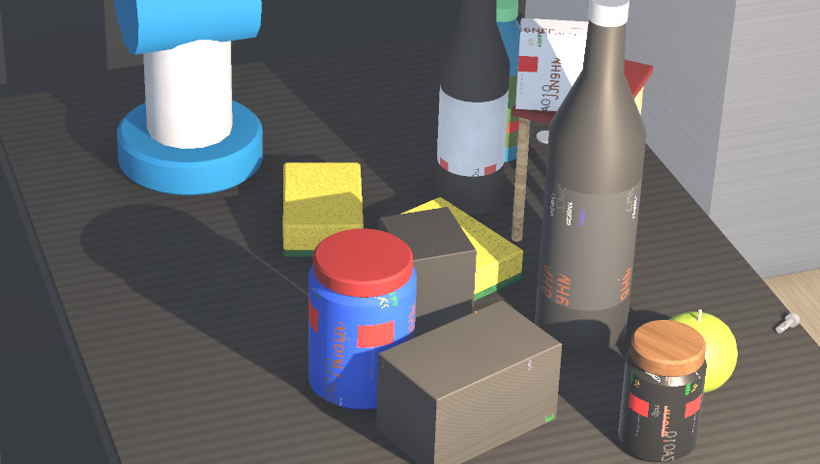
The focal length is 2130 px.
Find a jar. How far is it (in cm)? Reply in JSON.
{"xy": [662, 391], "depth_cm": 156.9}
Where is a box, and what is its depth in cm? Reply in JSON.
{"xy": [468, 386], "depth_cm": 156.7}
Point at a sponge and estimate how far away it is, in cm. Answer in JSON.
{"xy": [319, 203], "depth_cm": 184.5}
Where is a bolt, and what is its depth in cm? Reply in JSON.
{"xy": [788, 322], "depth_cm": 175.7}
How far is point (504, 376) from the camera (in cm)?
158.8
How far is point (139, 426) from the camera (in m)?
1.631
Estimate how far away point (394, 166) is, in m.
1.962
